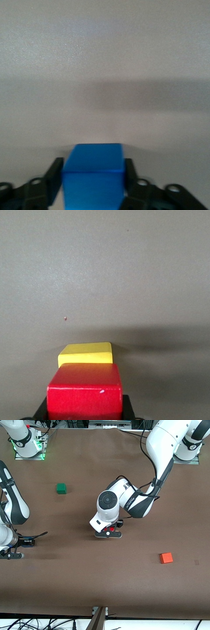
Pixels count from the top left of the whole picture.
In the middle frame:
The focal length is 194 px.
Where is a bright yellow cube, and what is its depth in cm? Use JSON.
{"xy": [86, 354], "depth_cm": 17.5}
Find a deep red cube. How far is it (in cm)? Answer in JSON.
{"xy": [84, 405], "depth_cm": 12.8}
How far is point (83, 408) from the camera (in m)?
0.128
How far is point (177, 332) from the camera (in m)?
0.215
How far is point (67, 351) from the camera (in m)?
0.184
